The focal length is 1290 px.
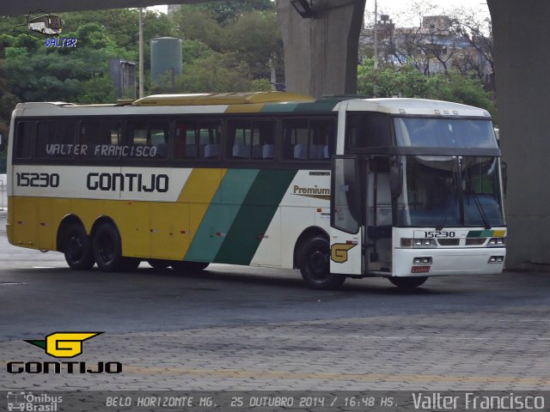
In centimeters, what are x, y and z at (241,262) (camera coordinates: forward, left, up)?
(2300, 59, -100)

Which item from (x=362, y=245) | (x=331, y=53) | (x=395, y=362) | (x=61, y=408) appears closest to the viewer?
(x=61, y=408)

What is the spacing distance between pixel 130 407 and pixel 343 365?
3.03 meters

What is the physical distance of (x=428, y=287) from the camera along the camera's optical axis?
22.9 meters

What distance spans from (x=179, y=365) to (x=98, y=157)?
570 inches

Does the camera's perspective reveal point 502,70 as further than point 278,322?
Yes

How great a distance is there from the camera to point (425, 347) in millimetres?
13516

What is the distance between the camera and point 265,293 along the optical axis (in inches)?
829

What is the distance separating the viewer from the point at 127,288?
71.4 ft

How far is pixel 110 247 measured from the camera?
1017 inches

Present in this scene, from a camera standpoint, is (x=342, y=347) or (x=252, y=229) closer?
(x=342, y=347)

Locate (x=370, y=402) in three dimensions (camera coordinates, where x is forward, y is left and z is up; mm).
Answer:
(9703, -720, -1475)

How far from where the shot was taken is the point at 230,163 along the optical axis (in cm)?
2322

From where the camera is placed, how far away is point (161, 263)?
88.2ft

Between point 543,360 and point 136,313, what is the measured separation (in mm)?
6653

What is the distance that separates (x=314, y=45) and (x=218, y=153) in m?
8.08

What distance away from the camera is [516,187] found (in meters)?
27.3

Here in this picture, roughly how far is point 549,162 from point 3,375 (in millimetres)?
17872

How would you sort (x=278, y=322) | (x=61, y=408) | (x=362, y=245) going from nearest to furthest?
(x=61, y=408) < (x=278, y=322) < (x=362, y=245)

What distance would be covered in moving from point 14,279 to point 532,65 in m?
11.5

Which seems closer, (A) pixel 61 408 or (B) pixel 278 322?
(A) pixel 61 408

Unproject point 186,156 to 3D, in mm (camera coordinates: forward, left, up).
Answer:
(24078, 1658, 921)

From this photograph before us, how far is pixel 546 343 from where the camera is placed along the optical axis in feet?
45.1
